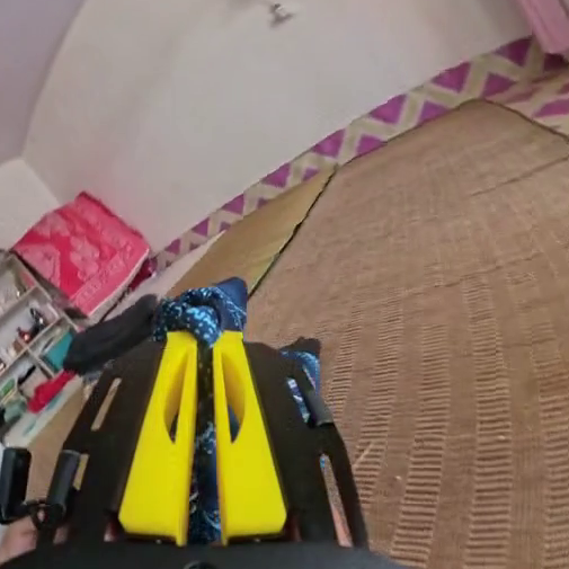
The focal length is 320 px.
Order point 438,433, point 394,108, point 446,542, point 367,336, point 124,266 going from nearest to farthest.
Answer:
point 446,542
point 438,433
point 367,336
point 394,108
point 124,266

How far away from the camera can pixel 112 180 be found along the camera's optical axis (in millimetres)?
2375

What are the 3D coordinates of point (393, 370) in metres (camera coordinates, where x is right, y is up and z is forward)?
(0.125, -0.091, 0.345)

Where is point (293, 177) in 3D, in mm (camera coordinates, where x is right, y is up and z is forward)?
(68, 631, 1873)

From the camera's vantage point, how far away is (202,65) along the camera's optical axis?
1.66 metres

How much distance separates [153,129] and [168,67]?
0.46 m

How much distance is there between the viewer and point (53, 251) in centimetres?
215.9

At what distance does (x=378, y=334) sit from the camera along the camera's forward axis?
417 mm

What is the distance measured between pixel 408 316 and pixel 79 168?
2.98 m

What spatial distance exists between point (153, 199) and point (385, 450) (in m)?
2.51

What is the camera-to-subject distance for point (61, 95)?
6.530 feet

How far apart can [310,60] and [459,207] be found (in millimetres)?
1368

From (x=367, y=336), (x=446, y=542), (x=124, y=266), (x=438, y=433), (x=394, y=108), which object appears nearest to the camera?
(x=446, y=542)

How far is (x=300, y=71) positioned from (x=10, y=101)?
2291 mm

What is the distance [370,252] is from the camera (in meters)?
0.62

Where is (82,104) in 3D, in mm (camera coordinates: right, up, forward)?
(-1478, 1512, 2006)

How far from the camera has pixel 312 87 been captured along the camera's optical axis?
5.122 feet

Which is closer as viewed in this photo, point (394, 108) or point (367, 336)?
point (367, 336)

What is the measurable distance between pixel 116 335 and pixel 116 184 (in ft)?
6.67

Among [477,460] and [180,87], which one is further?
[180,87]

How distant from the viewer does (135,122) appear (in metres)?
2.00

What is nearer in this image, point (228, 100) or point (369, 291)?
point (369, 291)

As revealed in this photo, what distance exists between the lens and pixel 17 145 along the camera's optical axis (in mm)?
2275
